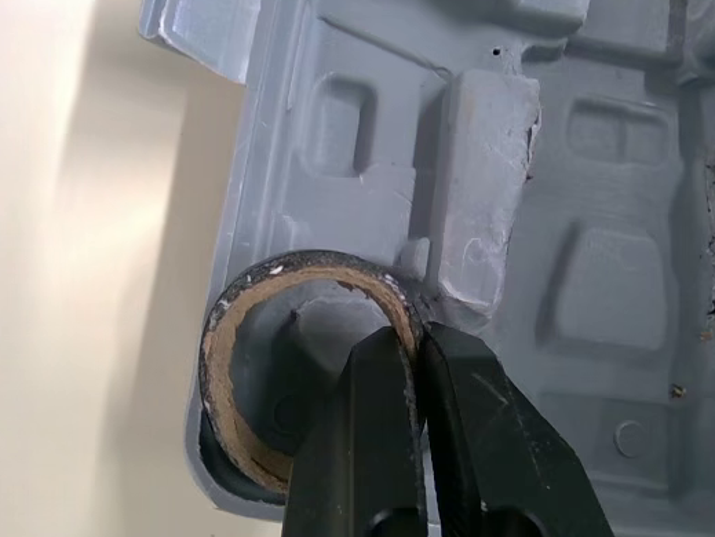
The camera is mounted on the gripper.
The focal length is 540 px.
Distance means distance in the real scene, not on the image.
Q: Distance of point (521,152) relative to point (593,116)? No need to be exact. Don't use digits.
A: Three centimetres
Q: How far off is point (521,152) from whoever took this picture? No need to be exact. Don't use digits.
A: Eleven centimetres
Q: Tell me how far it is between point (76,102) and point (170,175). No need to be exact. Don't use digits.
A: Three centimetres
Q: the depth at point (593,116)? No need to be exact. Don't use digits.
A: Twelve centimetres
